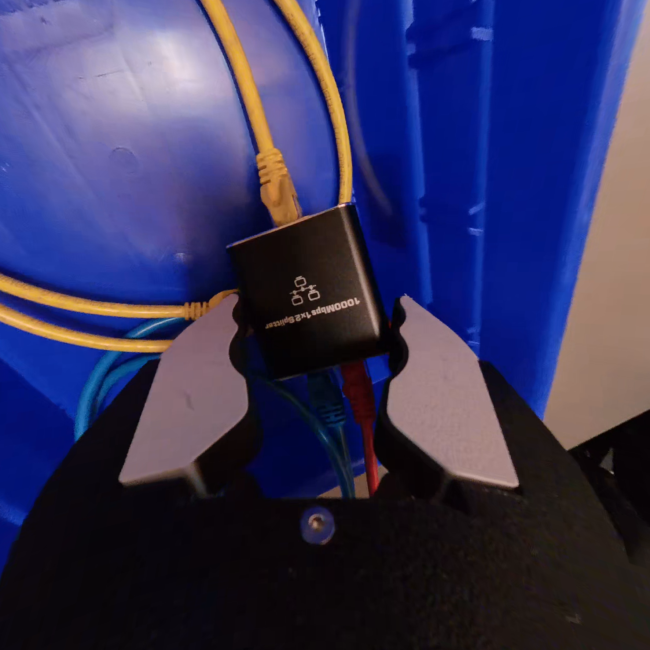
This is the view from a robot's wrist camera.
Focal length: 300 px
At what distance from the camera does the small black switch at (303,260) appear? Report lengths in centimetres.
About 11.1 centimetres

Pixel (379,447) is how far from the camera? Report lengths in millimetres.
About 78 millimetres

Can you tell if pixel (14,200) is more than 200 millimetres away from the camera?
Nope

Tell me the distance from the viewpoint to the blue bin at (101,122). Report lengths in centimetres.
About 10.9 centimetres

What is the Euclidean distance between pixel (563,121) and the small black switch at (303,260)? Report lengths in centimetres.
About 7.8 centimetres

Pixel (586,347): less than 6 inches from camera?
Nope

